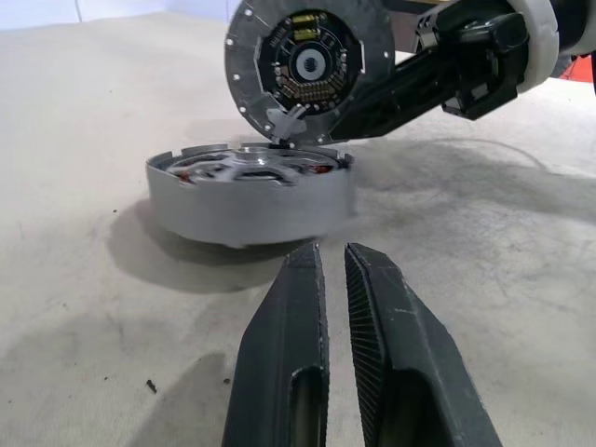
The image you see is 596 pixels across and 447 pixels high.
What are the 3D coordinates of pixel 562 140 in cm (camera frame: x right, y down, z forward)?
(23.7, -7.7, 32.3)

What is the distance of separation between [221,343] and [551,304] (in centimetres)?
14.4

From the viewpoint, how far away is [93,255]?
0.167 meters

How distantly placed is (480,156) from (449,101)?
10.2 centimetres

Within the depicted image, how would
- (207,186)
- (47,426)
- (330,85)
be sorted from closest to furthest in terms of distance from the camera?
(47,426)
(207,186)
(330,85)

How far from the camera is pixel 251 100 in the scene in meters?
0.187

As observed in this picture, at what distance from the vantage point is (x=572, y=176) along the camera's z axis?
26.6cm

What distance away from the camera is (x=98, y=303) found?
0.145m

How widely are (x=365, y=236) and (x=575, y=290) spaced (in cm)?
10.1

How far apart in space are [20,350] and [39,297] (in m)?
0.025

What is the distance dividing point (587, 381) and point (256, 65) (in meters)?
0.190

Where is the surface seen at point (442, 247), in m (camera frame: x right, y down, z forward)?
(0.075, 0.011, 0.189)

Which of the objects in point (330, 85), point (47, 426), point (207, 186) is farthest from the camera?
point (330, 85)

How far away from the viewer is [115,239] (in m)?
0.176

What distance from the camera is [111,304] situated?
0.146 meters

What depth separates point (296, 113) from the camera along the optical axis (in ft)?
0.621

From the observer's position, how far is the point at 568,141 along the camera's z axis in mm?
322

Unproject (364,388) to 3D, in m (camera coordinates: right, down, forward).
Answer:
(0.013, 0.031, 0.069)

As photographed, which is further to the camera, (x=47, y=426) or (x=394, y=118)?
(x=394, y=118)

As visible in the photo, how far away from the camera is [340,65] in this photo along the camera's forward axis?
17.8 cm

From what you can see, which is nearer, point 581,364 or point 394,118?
point 581,364

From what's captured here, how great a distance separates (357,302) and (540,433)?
0.089 m
